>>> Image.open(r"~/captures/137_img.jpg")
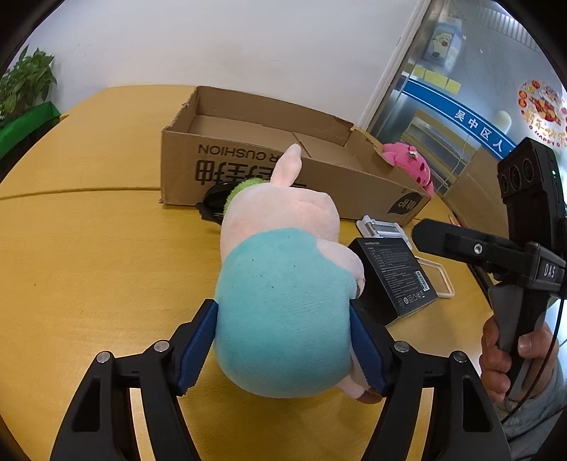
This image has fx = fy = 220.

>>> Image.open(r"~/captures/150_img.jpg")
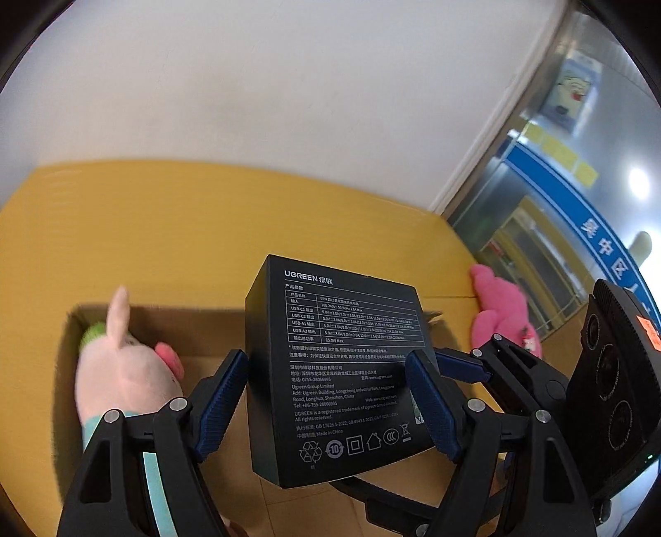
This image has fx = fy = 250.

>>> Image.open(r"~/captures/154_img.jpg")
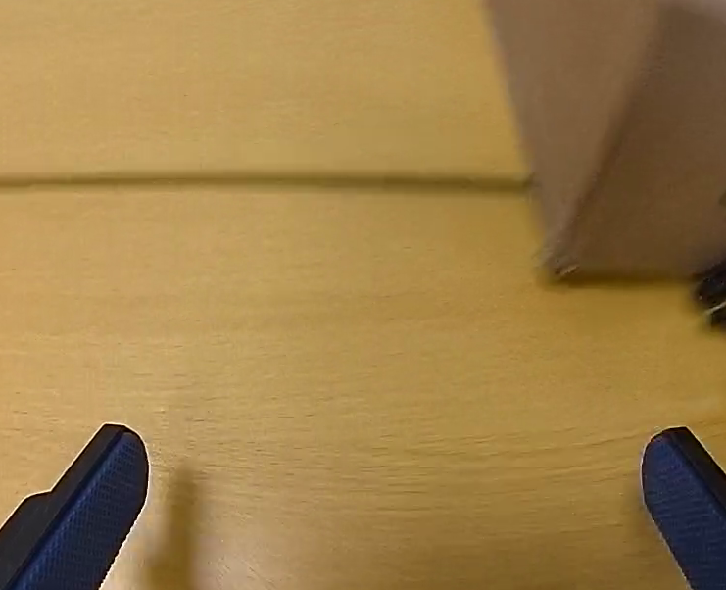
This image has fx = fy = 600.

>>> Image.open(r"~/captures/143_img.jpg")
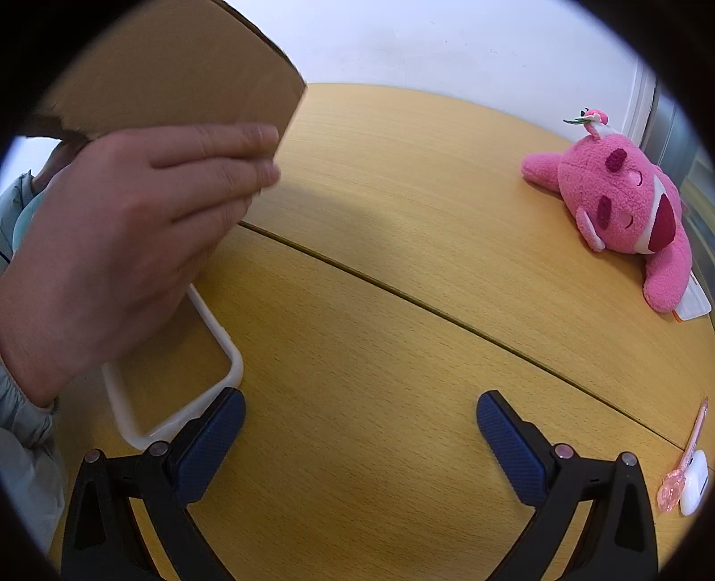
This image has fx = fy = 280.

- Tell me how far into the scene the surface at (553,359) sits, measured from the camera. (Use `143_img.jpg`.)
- ~12.4 cm.
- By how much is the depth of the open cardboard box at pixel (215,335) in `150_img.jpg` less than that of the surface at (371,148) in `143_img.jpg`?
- 5.7 cm.
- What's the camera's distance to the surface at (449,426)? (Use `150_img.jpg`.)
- ~7.1 cm.
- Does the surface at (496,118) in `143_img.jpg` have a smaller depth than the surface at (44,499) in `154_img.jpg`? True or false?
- False.
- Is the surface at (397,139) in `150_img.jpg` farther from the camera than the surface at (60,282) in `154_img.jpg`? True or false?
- True.
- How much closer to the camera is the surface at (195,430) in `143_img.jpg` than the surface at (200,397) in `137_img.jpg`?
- 3.7 cm.
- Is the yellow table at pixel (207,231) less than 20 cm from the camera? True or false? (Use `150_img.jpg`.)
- False.
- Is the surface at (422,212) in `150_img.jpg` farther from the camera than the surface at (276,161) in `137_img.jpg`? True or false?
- True.
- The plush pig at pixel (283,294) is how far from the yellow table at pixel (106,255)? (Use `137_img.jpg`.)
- ~16.5 cm.
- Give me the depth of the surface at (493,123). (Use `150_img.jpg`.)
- ~59.8 cm.
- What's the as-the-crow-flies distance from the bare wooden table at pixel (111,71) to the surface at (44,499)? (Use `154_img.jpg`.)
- ~14.8 cm.
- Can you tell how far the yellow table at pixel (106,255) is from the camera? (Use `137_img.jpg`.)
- ~14.7 cm.
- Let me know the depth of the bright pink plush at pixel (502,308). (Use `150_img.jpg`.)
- ~48.1 cm.
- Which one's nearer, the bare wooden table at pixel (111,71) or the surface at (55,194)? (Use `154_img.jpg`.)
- The surface at (55,194).
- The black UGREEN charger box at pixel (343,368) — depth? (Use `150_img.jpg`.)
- ~11.0 cm.
